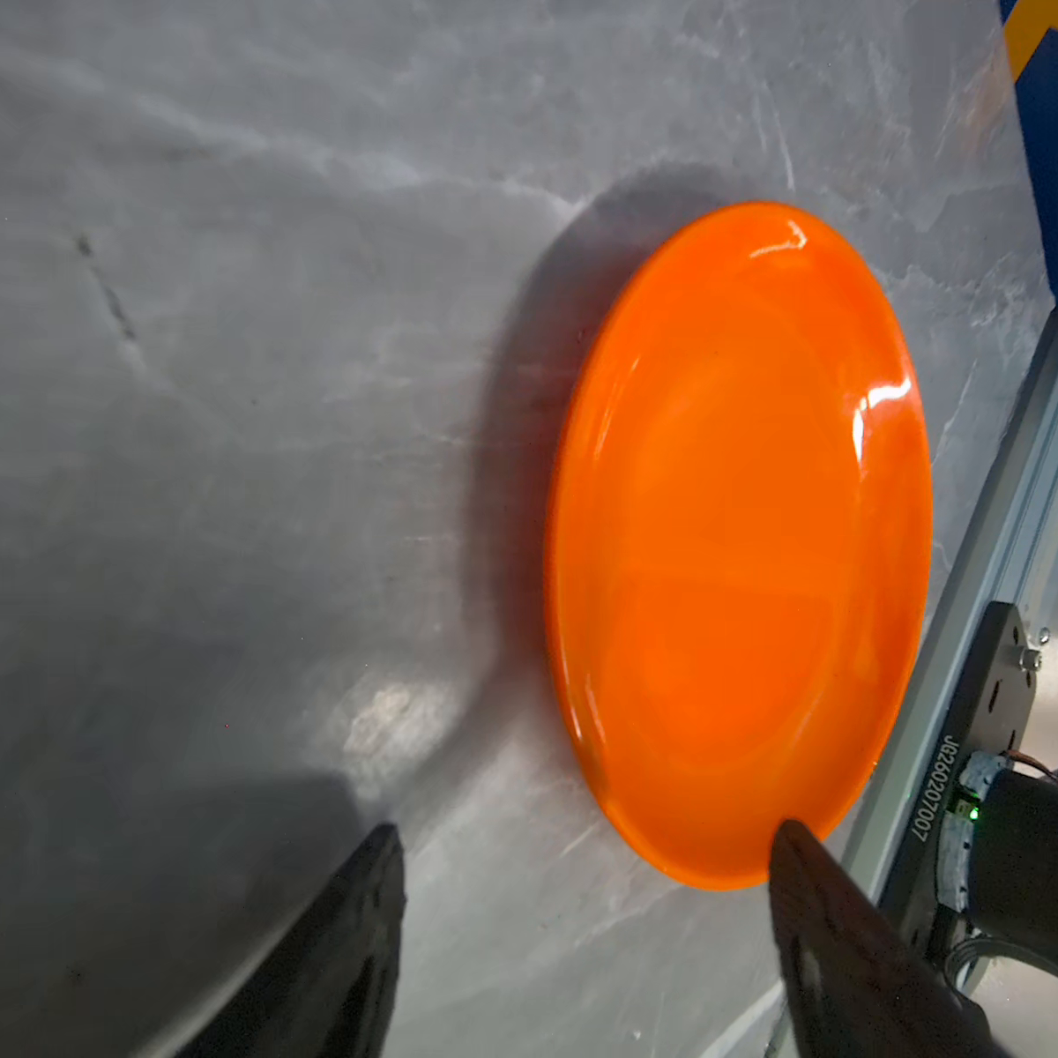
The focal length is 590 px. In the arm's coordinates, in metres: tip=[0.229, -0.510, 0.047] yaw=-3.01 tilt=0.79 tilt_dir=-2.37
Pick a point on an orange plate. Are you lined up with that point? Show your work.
Orange plate: at (738, 519)
Going straight down, the gripper lands at: (492, 792)
Error right in the image ≈ 0.069 m
Error up in the image ≈ 0.048 m
Image right, in the arm's axes = (cos(yaw), sin(yaw)) = (cos(-3.01), sin(-3.01)) = (-0.991, -0.131)
Image up, in the arm's axes = (-sin(yaw), cos(yaw)) = (0.131, -0.991)
Move = error right × image right + error up × image up = 0.069 × (-0.991, -0.131) + 0.048 × (0.131, -0.991) = (-0.062, -0.057) m
Goal = tip + move = (0.229, -0.510) + (-0.062, -0.057) = (0.167, -0.567) m
Distance to move = √((-0.062)² + (-0.057)²) = 0.084 m
Lined up (within 0.02 m)? 0.084 ≥ 0.02, so no
